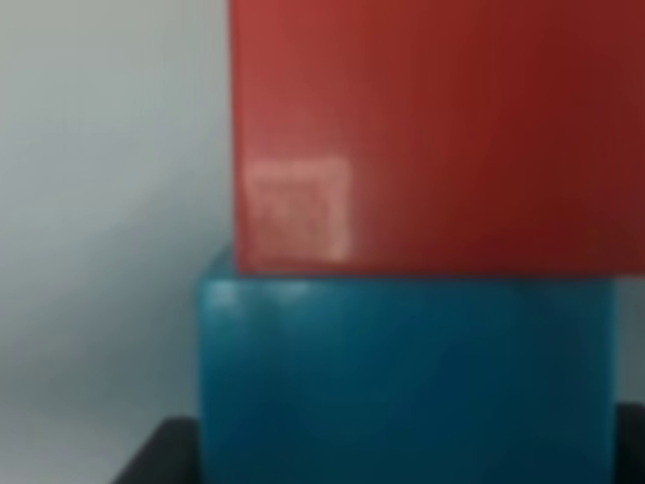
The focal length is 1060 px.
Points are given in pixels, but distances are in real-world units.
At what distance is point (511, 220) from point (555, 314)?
0.42 inches

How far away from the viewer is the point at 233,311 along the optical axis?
0.355 feet

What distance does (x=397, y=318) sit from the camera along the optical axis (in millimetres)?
106

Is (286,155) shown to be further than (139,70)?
No

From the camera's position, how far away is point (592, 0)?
9.9cm

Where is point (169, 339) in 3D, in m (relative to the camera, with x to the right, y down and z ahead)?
(-0.020, 0.013, 0.142)

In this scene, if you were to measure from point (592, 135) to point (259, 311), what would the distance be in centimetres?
3.7

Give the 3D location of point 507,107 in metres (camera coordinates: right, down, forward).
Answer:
(0.018, -0.013, 0.101)

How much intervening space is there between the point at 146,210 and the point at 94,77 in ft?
0.06

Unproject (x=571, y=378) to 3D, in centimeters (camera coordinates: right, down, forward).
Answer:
(2.5, 1.4, 10.7)

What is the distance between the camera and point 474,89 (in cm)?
10.1

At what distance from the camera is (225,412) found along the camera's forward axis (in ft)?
0.36

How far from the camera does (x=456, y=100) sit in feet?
0.33

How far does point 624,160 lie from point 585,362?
2.1cm

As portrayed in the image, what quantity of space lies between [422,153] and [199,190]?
0.145 ft

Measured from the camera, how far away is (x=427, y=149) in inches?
4.03

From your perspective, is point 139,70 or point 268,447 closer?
point 268,447

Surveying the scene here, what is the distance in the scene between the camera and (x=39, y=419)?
145 millimetres

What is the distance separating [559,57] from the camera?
0.329ft

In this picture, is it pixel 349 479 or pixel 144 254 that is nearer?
pixel 349 479
